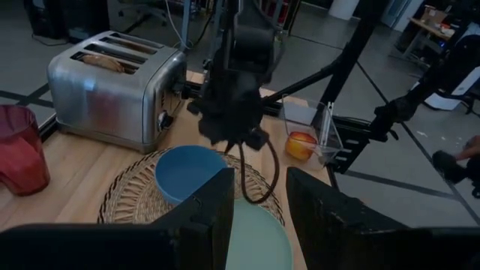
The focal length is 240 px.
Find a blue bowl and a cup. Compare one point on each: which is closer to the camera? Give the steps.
Blue bowl: pixel (190, 163), depth: about 55.1 cm
Cup: pixel (24, 169), depth: about 41.6 cm
Comparison: 41.6 < 55.1
Answer: cup
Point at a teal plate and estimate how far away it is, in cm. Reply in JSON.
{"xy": [259, 247], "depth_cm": 46.7}
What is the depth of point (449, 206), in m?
2.153
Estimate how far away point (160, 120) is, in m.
0.584
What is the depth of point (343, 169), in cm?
99.2
